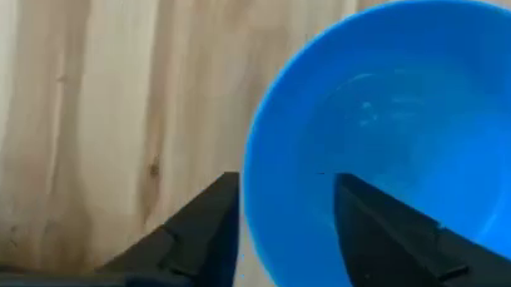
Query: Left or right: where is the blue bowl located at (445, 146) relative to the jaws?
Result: right
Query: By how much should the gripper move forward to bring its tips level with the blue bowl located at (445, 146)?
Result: 0.060m
